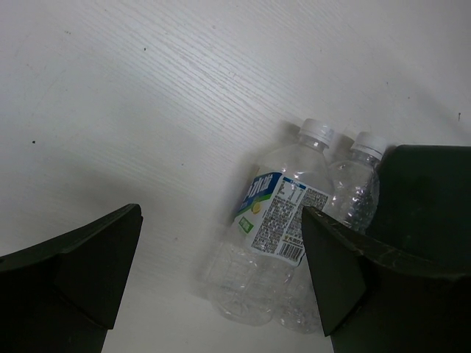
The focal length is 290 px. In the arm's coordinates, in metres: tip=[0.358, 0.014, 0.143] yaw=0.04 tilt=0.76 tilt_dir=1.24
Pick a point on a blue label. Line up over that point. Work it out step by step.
Blue label: at (260, 190)
Spot straight below the gripper: (179, 171)
Offset right in the image ≈ 0.065 m
Offset up in the image ≈ -0.014 m
Image right, in the arm's axes = (cos(yaw), sin(yaw)) = (cos(0.04), sin(0.04)) = (0.999, 0.040)
Image up, in the arm's axes = (-sin(yaw), cos(yaw)) = (-0.040, 0.999)
Move = offset right × image right + offset up × image up = 0.065 × (0.999, 0.040) + (-0.014) × (-0.040, 0.999) = (0.065, -0.011) m
Goal = tip + move = (0.358, 0.014) + (0.065, -0.011) = (0.423, 0.003) m
Distance to move = √(0.065² + (-0.011)²) = 0.066 m
Lined up already (within 0.02 m)? 0.066 ≥ 0.02, so no
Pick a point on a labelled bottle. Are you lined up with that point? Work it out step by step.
Labelled bottle: at (254, 265)
Spot straight below the gripper: (179, 171)
Offset right in the image ≈ 0.053 m
Offset up in the image ≈ -0.076 m
Image right, in the arm's axes = (cos(yaw), sin(yaw)) = (cos(0.04), sin(0.04)) = (0.999, 0.040)
Image up, in the arm's axes = (-sin(yaw), cos(yaw)) = (-0.040, 0.999)
Move = offset right × image right + offset up × image up = 0.053 × (0.999, 0.040) + (-0.076) × (-0.040, 0.999) = (0.056, -0.074) m
Goal = tip + move = (0.358, 0.014) + (0.056, -0.074) = (0.414, -0.060) m
Distance to move = √(0.056² + (-0.074)²) = 0.093 m
Lined up (within 0.02 m)? 0.093 ≥ 0.02, so no
